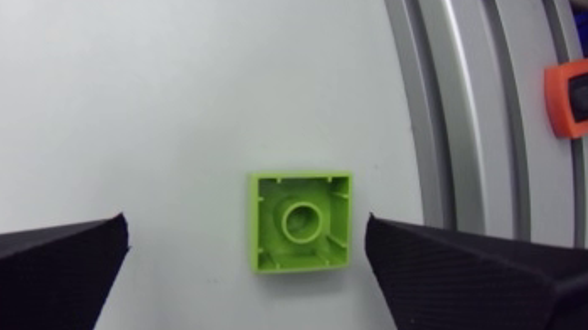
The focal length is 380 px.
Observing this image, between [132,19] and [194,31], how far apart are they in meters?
0.024

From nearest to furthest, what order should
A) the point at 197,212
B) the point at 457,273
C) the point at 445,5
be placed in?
the point at 457,273
the point at 445,5
the point at 197,212

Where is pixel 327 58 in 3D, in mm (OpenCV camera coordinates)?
(13, -40, 141)

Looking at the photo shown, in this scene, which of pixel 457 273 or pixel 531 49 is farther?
pixel 531 49

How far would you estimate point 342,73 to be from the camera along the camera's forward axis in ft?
0.467

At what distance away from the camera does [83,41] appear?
0.392 ft

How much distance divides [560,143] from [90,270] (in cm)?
16.1

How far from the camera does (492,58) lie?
11.9cm

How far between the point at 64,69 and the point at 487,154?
0.151 meters

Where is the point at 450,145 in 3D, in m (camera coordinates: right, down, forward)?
(0.055, -0.006, 0.125)

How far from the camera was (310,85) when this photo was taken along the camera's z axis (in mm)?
140

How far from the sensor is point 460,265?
6.8 cm

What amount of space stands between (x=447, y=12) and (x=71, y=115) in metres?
0.135

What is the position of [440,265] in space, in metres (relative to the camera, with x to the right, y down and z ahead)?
(0.031, 0.021, 0.075)

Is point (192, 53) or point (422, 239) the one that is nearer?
point (422, 239)

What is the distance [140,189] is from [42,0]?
3.33 inches

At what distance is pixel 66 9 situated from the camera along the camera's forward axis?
117 millimetres

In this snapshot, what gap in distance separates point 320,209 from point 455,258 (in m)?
0.064

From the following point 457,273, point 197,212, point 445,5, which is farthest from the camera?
point 197,212

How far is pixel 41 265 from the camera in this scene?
59 millimetres

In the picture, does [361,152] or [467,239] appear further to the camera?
[361,152]

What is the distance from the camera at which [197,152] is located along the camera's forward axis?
131 mm

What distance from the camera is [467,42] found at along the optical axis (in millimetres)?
111
